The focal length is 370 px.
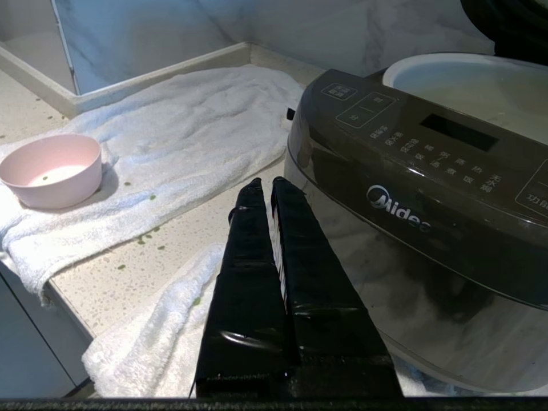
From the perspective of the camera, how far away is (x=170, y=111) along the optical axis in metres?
0.616

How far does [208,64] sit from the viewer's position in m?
0.731

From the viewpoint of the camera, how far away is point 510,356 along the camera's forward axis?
0.706 ft

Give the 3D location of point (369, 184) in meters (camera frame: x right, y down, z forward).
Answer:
(0.054, -0.012, 0.219)

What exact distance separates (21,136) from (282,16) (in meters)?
0.526

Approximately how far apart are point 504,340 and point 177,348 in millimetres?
232

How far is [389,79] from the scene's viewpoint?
0.352 meters

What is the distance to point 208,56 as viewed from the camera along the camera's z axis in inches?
28.86

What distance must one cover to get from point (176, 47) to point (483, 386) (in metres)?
0.669

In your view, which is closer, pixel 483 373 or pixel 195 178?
pixel 483 373

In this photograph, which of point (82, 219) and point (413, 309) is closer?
point (413, 309)

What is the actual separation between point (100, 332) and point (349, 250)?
0.233 meters

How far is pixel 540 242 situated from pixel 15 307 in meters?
0.818

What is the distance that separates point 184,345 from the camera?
0.305 m

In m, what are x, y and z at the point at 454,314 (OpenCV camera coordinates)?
(0.101, 0.062, 0.216)

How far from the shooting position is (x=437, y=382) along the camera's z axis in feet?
0.950

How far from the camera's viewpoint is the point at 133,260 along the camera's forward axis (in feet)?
1.253

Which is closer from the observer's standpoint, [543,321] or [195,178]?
[543,321]

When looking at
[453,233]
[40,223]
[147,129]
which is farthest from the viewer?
[147,129]

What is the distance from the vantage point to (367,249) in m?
0.239

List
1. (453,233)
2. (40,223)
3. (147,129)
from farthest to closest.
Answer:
(147,129) → (40,223) → (453,233)

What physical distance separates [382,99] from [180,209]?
0.896ft

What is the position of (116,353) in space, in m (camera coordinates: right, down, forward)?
(-0.132, 0.124, 0.296)
